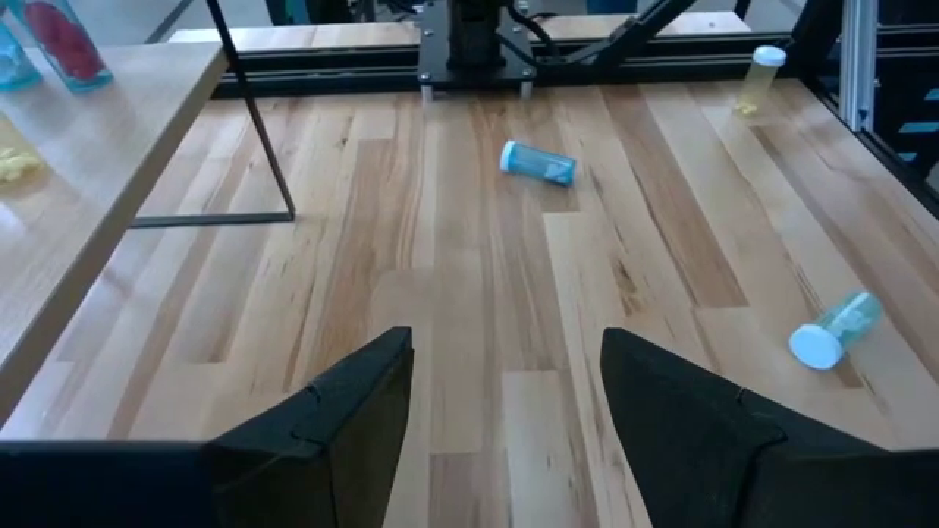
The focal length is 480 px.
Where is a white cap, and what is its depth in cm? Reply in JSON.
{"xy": [816, 346], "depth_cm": 28.6}
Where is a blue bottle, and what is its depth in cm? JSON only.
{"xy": [546, 166], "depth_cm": 41.0}
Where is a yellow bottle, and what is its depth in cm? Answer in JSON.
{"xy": [768, 63], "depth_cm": 43.7}
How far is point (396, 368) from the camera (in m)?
0.087
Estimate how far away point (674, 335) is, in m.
0.314
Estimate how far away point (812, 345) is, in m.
0.288
